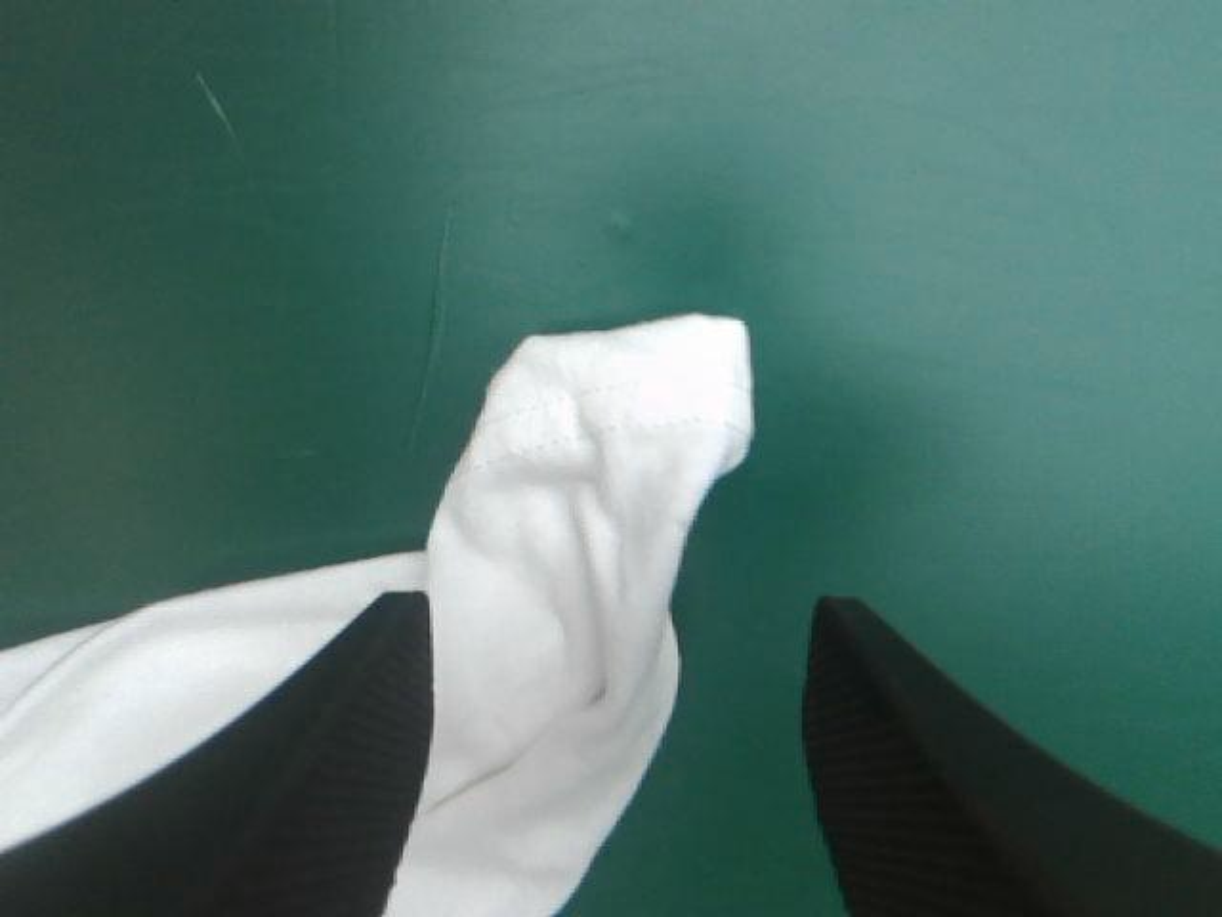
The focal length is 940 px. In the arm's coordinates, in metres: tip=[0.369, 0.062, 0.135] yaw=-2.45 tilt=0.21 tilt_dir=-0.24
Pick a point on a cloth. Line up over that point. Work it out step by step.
Cloth: pixel (604, 434)
Where the gripper would land: (643, 565)
Error right in the image ≈ -0.008 m
Error up in the image ≈ 0.022 m
Image right, in the arm's axes = (cos(yaw), sin(yaw)) = (cos(-2.45), sin(-2.45)) = (-0.770, -0.638)
Image up, in the arm's axes = (-sin(yaw), cos(yaw)) = (0.638, -0.770)
Move = error right · image right + error up · image up = -0.008 · (-0.770, -0.638) + 0.022 · (0.638, -0.770) = (0.020, -0.012) m
New position = tip + move = (0.369, 0.062) + (0.020, -0.012) = (0.389, 0.050) m
Distance to move = √(0.020² + (-0.012)²) = 0.023 m
Lined up before moving (within 0.02 m)? 0.023 ≥ 0.02, so no
